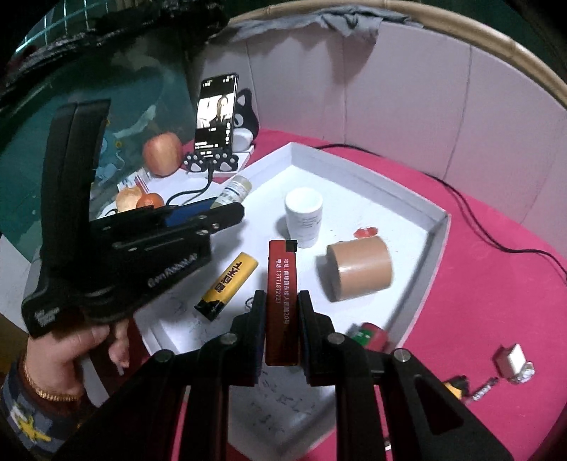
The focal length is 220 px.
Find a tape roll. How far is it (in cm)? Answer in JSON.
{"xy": [361, 268], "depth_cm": 16.4}
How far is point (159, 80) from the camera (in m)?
0.320
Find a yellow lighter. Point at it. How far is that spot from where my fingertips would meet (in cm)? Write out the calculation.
Where the fingertips would meet: pixel (282, 299), depth ~ 12.9 cm
Yellow lighter: pixel (230, 280), depth ~ 20.6 cm
Ahead = object depth - fingertip depth = 20.6 - 12.9 = 7.7 cm
Right of the fingertips ~ -5.0 cm
Down from the fingertips ~ 0.4 cm
Straight-line distance = sqrt(ahead**2 + right**2 + down**2) = sqrt(7.7**2 + (-5.0)**2 + 0.4**2) = 9.2 cm
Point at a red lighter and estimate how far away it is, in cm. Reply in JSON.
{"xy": [280, 284], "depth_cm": 12.1}
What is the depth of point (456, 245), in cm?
21.2
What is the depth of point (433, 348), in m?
0.149
